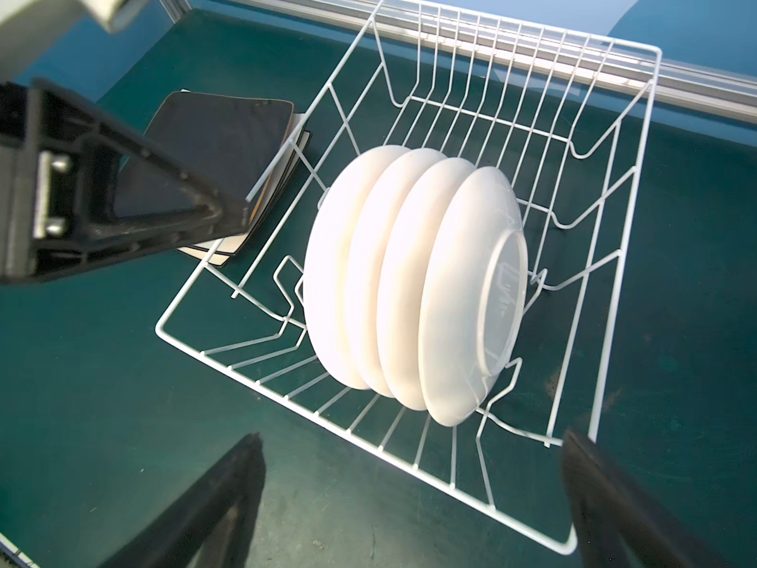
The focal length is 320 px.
Q: how much further forward from the fingertips to the plate @ column 474, row 292
(Unit: m)
A: 0.12 meters
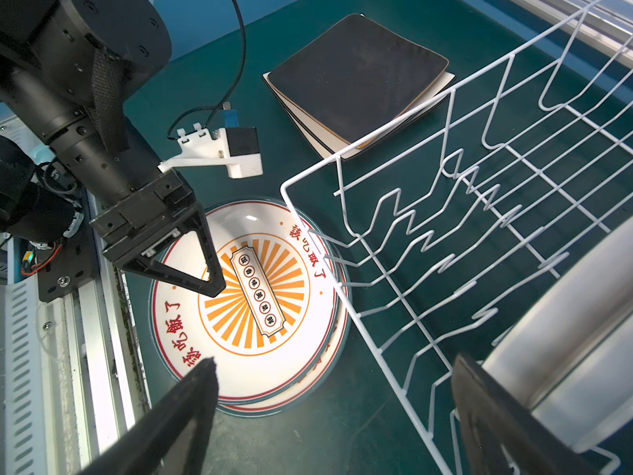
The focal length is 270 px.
Q: how much further forward from the fingertips to the round white plate @ column 264, row 337
(Unit: m)
A: 0.14 meters
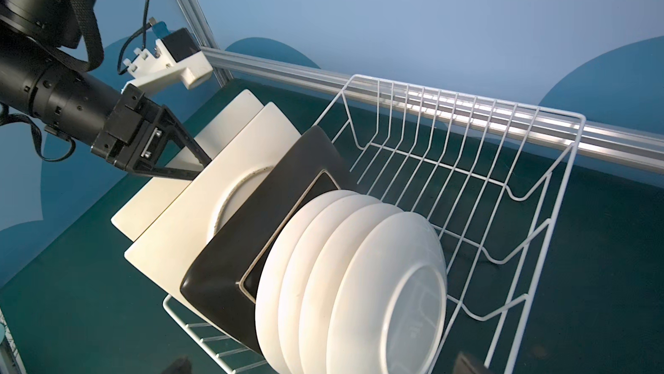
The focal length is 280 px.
Q: how much further forward from the fingertips to the round plate @ column 387, row 322
(Unit: m)
A: 0.11 meters
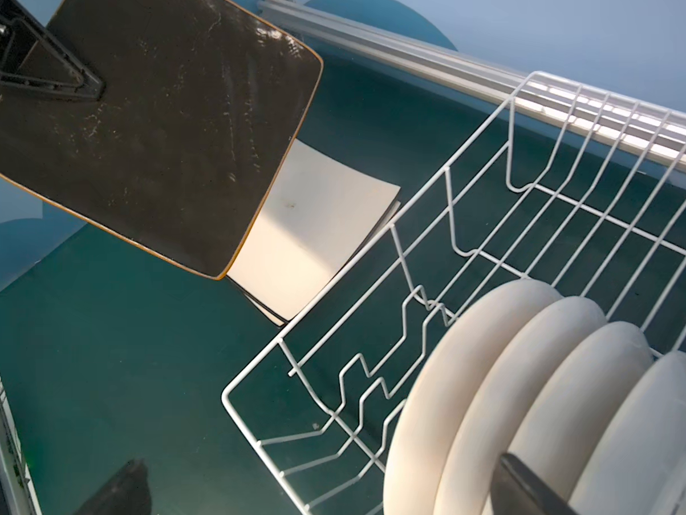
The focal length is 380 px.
Q: how much further forward from the fingertips to the plate @ column 477, row 336
(Unit: m)
A: 0.11 meters
